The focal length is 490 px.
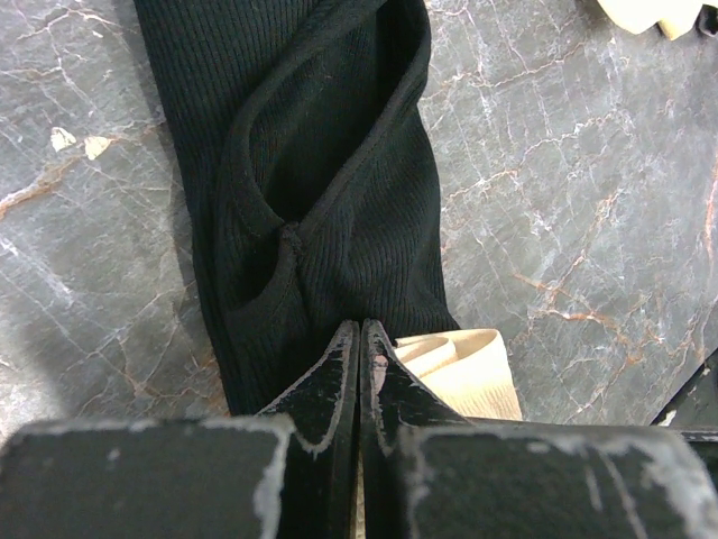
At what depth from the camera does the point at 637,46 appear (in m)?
0.245

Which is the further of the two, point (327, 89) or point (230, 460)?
point (327, 89)

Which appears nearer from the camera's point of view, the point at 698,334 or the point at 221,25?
the point at 221,25

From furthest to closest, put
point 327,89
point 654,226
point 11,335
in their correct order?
point 654,226
point 327,89
point 11,335

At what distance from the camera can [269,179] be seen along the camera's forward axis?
0.136 meters

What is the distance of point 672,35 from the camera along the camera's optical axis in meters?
0.254

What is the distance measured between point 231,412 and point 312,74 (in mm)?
100

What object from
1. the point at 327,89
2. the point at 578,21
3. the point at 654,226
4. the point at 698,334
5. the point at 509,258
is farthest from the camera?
the point at 698,334

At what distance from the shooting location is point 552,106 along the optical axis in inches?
8.26

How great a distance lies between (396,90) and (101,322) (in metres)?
0.108

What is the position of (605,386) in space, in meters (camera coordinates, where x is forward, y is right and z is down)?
(0.232, 0.120, 0.057)

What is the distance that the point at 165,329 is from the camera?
0.128 m

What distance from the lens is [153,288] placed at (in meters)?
0.126

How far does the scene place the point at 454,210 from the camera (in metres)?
0.181

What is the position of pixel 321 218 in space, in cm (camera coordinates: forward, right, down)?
(13.7, -1.1, -1.4)

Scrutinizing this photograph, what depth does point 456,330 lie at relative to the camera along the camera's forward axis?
15.3 cm

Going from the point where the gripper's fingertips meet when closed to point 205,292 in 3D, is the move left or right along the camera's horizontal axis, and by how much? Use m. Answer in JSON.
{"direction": "left", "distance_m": 0.041}

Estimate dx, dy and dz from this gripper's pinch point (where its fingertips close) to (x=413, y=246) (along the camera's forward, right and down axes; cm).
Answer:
(0.5, 1.7, -2.6)

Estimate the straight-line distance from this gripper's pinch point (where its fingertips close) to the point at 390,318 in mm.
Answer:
10

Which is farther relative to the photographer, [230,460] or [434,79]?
[434,79]

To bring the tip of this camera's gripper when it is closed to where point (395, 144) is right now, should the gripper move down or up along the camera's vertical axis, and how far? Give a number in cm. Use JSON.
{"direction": "up", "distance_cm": 6.0}

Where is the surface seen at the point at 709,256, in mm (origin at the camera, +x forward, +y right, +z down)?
(290, 214, -8)

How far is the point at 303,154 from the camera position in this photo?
0.144 metres

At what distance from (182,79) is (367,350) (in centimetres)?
8.4

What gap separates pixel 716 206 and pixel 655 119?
0.276 feet

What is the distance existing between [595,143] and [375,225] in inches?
5.50

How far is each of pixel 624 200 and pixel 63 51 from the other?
0.239 metres
